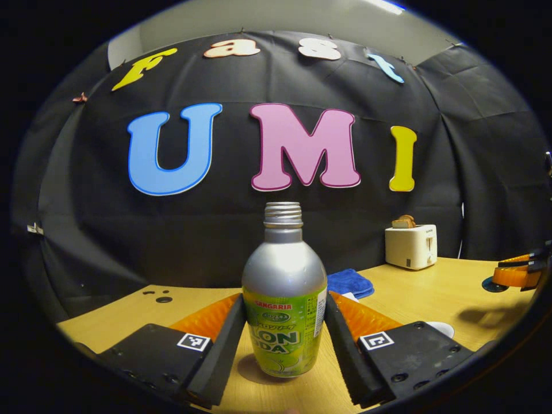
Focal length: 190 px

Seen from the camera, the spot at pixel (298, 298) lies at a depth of 8.7 centimetres.
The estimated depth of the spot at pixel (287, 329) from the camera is 8.7 centimetres.
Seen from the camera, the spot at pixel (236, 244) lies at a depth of 43.5 centimetres.
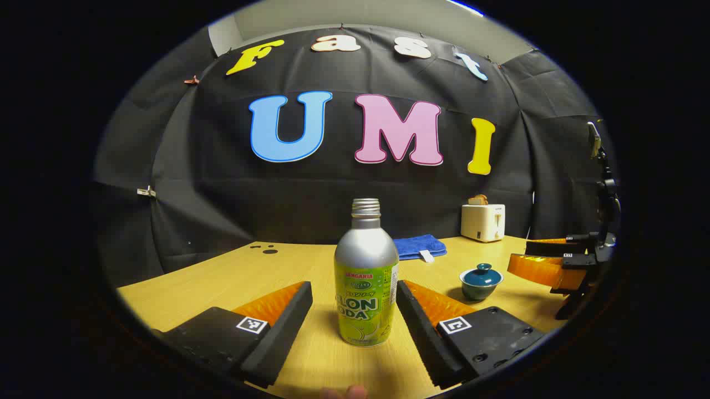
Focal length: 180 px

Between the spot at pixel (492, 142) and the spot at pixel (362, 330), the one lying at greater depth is the spot at pixel (492, 142).
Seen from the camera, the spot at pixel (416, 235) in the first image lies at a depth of 35.9 centimetres.
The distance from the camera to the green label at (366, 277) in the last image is 12.8 centimetres.
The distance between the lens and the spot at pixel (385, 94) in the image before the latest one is 47.4 centimetres.
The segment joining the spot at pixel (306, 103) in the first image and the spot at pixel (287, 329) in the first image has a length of 57.5 centimetres.
